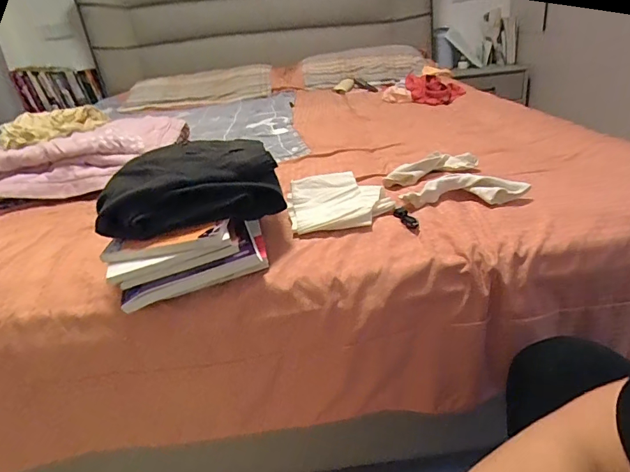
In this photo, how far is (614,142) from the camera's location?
2.541ft

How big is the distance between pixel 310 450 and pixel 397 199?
0.451m

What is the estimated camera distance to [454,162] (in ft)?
2.592

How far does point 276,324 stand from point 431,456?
1.341 feet

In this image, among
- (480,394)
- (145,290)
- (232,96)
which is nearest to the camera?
(145,290)

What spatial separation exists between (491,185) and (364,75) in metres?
1.894

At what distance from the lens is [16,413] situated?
0.602 metres

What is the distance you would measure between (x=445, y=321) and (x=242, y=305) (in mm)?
268

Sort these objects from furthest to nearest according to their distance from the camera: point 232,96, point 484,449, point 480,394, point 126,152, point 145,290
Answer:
point 232,96 → point 126,152 → point 484,449 → point 480,394 → point 145,290

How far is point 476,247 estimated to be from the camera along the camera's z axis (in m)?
0.532

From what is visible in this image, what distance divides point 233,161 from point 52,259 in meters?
0.323

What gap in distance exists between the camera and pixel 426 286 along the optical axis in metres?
0.532

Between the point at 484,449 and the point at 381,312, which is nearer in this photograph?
the point at 381,312

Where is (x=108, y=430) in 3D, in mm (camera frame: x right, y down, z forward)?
(-289, 274, 612)

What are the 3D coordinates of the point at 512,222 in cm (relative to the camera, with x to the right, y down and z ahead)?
(28.2, -1.9, 57.0)

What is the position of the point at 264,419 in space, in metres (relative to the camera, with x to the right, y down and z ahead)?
(-0.072, 0.266, 0.609)

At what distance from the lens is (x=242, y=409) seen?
60.3 centimetres

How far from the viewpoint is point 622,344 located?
0.558m

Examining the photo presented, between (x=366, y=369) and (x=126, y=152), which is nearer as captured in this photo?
(x=366, y=369)

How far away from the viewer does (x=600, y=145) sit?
30.18 inches

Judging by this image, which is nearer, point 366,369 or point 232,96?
point 366,369

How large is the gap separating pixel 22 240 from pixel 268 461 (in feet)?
1.840

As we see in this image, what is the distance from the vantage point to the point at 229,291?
54.1 cm
